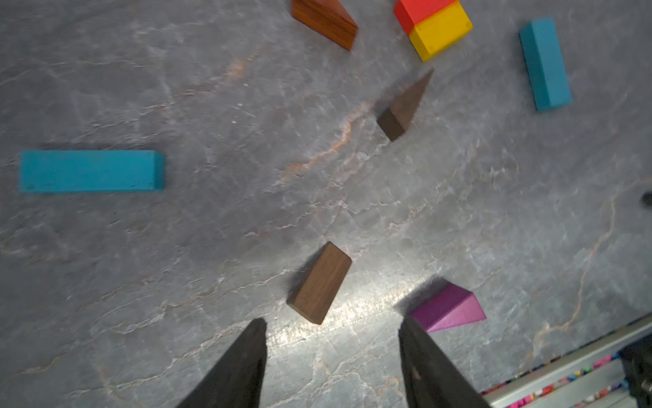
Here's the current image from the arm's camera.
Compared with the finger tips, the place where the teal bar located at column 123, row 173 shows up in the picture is higher.
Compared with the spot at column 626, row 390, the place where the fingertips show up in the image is higher.
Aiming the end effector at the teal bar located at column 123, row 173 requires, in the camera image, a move up.
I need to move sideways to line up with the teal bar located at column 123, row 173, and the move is 6 in to the left.
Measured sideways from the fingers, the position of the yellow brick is 5 in to the right.
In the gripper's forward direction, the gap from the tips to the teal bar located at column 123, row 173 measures 4 in.
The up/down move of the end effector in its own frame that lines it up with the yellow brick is 5 in up.
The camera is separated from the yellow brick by 9 in.
